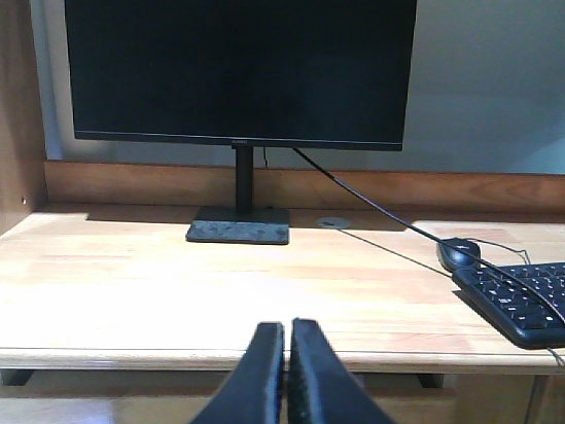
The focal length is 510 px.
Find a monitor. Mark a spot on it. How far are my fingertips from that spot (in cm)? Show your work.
Where the fingertips would meet: at (289, 358), depth ≈ 12.0 cm
Monitor: at (240, 72), depth ≈ 81.4 cm
Ahead = object depth − fingertip depth = 81.4 − 12.0 = 69.4 cm
Right of the fingertips ≈ -7.7 cm
Down from the fingertips ≈ -28.2 cm
Straight-line distance = √(ahead² + right² + down²) = √(69.4² + (-7.7)² + (-28.2)²) = 75.3 cm
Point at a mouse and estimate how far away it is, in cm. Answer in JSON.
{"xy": [460, 251], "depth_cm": 78.7}
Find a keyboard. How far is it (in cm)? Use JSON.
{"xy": [555, 298], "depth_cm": 65.1}
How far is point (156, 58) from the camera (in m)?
0.803
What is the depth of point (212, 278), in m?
0.723
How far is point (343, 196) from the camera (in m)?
1.051
